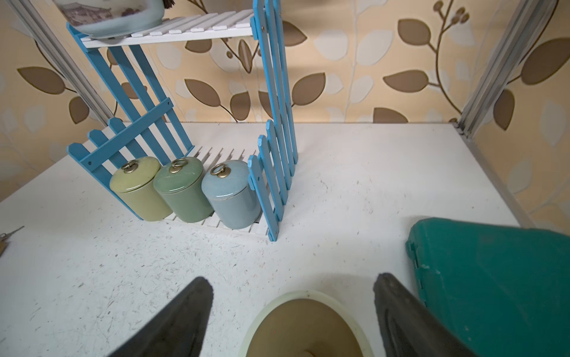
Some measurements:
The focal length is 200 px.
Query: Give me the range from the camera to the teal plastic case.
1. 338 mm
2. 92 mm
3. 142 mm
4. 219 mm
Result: 4
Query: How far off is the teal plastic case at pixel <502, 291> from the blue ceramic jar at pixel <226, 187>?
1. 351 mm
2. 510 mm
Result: 1
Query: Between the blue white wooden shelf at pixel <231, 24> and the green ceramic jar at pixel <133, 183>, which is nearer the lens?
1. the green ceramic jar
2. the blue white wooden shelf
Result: 2
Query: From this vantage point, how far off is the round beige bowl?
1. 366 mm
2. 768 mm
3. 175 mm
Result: 3
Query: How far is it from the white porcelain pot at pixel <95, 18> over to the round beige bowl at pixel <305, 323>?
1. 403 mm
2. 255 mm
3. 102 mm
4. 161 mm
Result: 1
